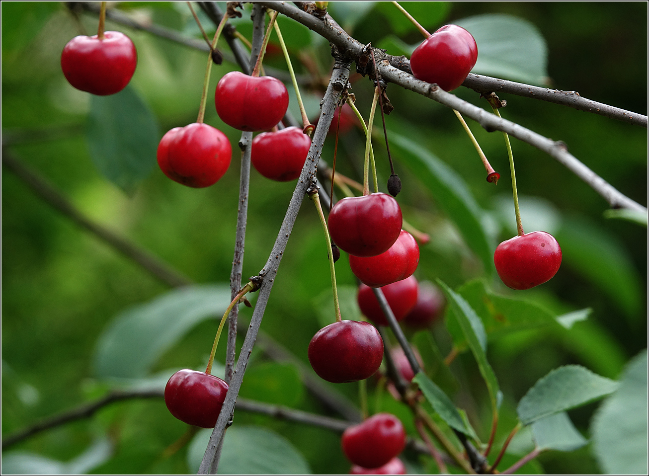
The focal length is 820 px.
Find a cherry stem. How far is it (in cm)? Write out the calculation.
Pixel: (329, 253)
Edge pixels: (316, 190), (341, 321)
Size in pixels = sqrt((341 - 316)^2 + (321 - 190)^2) = 133 px
Actual size: about 3.2 cm
Depth = focal length * actual size / size in pixels = 820 * 3.2 / 133 = 19.7 cm
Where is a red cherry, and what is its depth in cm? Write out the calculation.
Pixel: (99, 63)
Edge pixels: (61, 66), (137, 59)
Size in pixels = sqrt((137 - 61)^2 + (66 - 59)^2) = 76 px
Actual size: about 2.2 cm
Depth = focal length * actual size / size in pixels = 820 * 2.2 / 76 = 23.7 cm
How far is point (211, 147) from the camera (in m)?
0.229
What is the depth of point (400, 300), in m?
0.296
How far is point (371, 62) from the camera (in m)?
0.196
